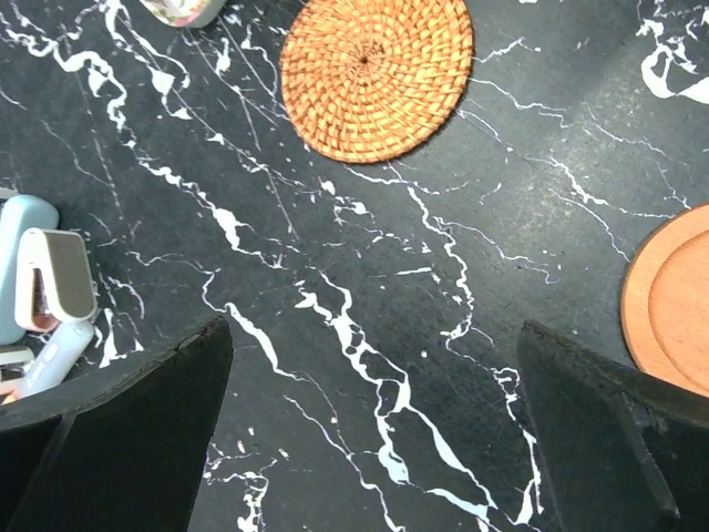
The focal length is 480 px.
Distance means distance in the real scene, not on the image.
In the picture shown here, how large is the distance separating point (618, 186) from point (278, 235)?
0.173 meters

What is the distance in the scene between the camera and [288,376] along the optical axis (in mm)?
264

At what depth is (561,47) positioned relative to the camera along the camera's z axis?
214 mm

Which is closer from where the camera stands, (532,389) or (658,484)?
(658,484)

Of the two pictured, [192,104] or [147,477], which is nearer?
[147,477]

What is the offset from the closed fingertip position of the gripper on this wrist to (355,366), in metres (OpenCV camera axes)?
(-0.005, 0.033, 0.099)

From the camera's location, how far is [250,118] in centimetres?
28.3

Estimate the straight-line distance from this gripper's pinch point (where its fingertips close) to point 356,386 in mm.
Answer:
107

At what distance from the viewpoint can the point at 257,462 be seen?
0.885 feet

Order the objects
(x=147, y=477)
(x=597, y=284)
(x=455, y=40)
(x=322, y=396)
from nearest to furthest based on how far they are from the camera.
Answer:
(x=147, y=477), (x=597, y=284), (x=455, y=40), (x=322, y=396)

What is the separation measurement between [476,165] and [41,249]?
27.3cm

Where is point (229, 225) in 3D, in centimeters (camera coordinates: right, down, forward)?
(-7.3, -2.4, 28.6)

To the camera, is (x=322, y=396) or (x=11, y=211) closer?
(x=322, y=396)

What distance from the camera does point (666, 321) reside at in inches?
7.34

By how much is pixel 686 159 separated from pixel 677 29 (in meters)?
0.056

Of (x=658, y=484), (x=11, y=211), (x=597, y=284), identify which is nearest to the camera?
(x=658, y=484)

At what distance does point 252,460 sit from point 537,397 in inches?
7.61

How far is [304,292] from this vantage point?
0.263 metres

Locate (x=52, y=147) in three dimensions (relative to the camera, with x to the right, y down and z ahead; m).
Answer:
(-0.217, -0.085, 0.355)

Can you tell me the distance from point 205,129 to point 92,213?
106mm

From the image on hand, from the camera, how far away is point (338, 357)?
25.2 centimetres

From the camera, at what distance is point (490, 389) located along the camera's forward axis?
0.219m

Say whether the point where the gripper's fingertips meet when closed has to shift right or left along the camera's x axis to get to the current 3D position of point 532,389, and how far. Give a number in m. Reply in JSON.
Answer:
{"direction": "right", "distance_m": 0.045}

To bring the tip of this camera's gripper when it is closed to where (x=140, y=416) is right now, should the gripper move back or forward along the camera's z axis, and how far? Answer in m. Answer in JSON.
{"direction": "back", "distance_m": 0.057}

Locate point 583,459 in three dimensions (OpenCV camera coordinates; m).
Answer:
(0.050, 0.042, 0.101)

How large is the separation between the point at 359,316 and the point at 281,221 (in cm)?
7.0

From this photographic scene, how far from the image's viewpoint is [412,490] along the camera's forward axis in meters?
0.232
